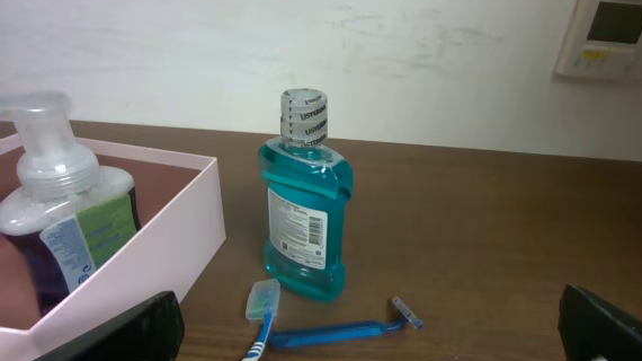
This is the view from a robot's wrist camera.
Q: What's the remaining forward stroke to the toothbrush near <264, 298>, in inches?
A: 6.3 in
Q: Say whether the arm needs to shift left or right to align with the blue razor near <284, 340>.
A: left
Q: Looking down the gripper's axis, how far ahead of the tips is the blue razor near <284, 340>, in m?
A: 0.123 m
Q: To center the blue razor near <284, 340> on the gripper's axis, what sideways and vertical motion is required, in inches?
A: left: 2.2 in; down: 5.9 in
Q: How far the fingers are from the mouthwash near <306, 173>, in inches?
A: 6.6 in
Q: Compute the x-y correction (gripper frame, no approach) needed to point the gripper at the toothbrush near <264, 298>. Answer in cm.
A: left: 7.8 cm; down: 14.5 cm
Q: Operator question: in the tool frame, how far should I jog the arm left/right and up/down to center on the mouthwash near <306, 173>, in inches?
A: left: 1.4 in; down: 1.3 in
